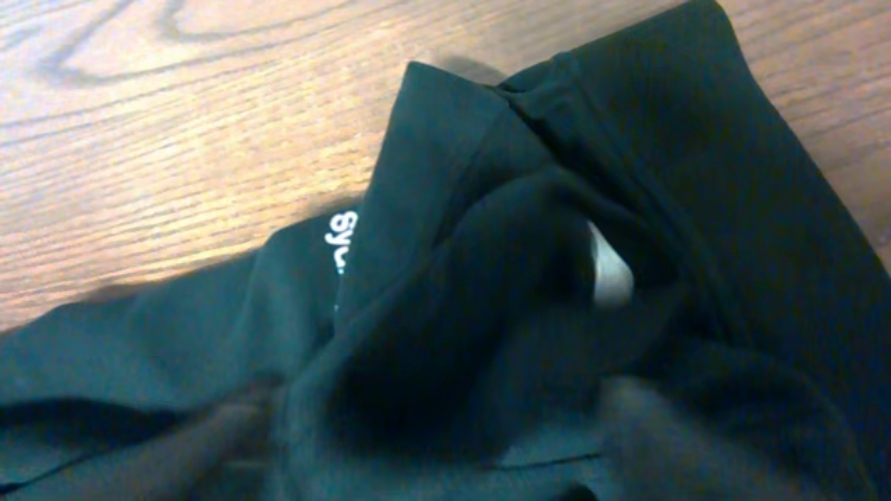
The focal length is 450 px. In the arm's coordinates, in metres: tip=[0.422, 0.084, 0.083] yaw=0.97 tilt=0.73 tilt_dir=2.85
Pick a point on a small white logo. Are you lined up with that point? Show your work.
Small white logo: pixel (344, 220)
Going straight down, the gripper lands at: (490, 397)
Gap right in the image ≈ -0.059 m
Gap up in the image ≈ 0.068 m
Image right, in the arm's axes = (cos(yaw), sin(yaw)) = (cos(0.97), sin(0.97)) = (0.565, 0.825)
Image up, in the arm's axes = (-sin(yaw), cos(yaw)) = (-0.825, 0.565)
Move = gap right * image right + gap up * image up = -0.059 * (0.565, 0.825) + 0.068 * (-0.825, 0.565) = (-0.089, -0.010) m
Goal = tip + move = (0.422, 0.084) + (-0.089, -0.010) = (0.333, 0.074) m
Length of the move = sqrt((-0.089)^2 + (-0.010)^2) = 0.090 m
Lined up (within 0.02 m)? 0.090 >= 0.02, so no
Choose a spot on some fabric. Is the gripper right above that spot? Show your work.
Fabric: pixel (412, 305)
Going straight down, the gripper lands at: (490, 397)
Gap right in the image ≈ -0.023 m
Gap up in the image ≈ 0.030 m
Image right, in the arm's axes = (cos(yaw), sin(yaw)) = (cos(0.97), sin(0.97)) = (0.565, 0.825)
Image up, in the arm's axes = (-sin(yaw), cos(yaw)) = (-0.825, 0.565)
Move = gap right * image right + gap up * image up = -0.023 * (0.565, 0.825) + 0.030 * (-0.825, 0.565) = (-0.038, -0.002) m
Goal = tip + move = (0.422, 0.084) + (-0.038, -0.002) = (0.384, 0.082) m
Length of the move = sqrt((-0.038)^2 + (-0.002)^2) = 0.038 m
Lined up (within 0.02 m)? 0.038 >= 0.02, so no
